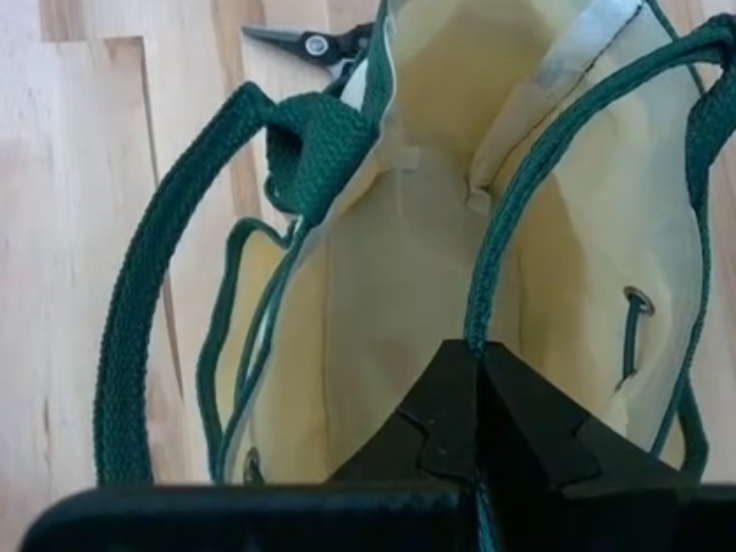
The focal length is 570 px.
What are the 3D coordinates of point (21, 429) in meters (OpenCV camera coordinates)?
(-0.146, 0.065, 0.255)

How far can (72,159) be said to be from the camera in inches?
10.54

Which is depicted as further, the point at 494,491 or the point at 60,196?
the point at 60,196

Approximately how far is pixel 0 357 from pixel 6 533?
72mm

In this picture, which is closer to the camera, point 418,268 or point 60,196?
point 418,268

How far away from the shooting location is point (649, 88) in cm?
11.7

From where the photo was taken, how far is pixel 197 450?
0.844 ft

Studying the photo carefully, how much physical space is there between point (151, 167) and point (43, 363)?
97 millimetres

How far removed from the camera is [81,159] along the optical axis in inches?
10.55

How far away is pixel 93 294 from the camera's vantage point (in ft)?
0.860

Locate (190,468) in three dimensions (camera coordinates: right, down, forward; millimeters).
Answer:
(-76, 84, 256)

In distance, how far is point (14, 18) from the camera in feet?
0.896

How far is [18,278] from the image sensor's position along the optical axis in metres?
0.261

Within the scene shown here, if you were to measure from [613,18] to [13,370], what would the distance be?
0.266 m

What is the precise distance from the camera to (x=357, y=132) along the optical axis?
4.45 inches

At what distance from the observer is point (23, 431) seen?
10.04 inches

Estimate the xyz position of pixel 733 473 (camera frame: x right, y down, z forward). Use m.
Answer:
(0.182, 0.099, 0.267)

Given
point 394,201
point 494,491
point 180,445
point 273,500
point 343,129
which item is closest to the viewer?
point 273,500

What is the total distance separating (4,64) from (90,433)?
17.0 cm

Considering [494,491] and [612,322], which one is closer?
[494,491]

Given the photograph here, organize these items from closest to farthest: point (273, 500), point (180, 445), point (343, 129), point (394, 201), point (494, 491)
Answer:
point (273, 500), point (494, 491), point (343, 129), point (394, 201), point (180, 445)

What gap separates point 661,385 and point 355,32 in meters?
0.225

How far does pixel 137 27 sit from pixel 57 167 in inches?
2.98
